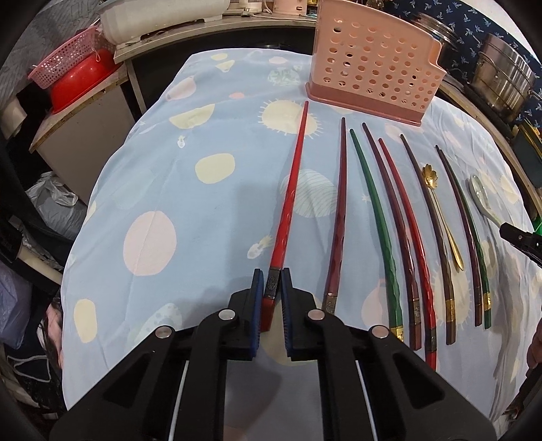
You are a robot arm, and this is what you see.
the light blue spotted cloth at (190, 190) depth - 153 mm.
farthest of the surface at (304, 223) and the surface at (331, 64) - The surface at (331, 64).
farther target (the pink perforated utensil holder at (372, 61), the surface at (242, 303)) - The pink perforated utensil holder at (372, 61).
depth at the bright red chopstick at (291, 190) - 161 mm.
